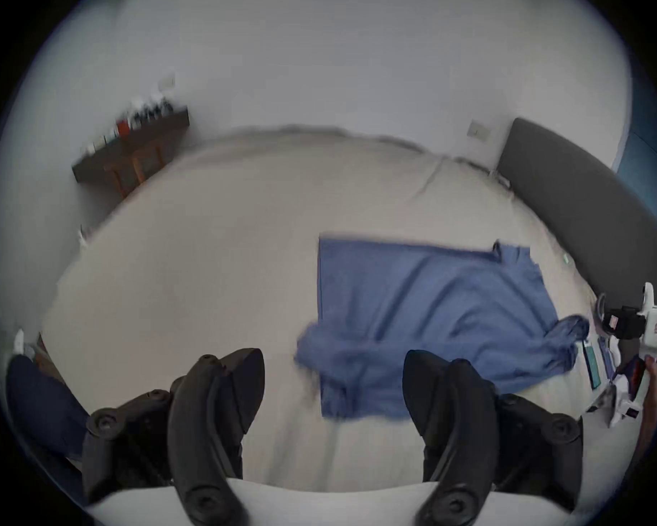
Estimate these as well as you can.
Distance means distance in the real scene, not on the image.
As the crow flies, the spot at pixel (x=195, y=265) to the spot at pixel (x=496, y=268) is sixty-seven centimetres.
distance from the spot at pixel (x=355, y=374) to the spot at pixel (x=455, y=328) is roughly nineteen centimetres
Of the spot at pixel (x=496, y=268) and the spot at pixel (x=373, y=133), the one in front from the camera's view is the spot at pixel (x=496, y=268).
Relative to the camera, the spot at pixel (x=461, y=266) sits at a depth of thirty-eight centimetres.
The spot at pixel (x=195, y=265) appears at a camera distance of thirty-five centimetres.
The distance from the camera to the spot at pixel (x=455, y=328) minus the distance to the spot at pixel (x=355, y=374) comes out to four centimetres.
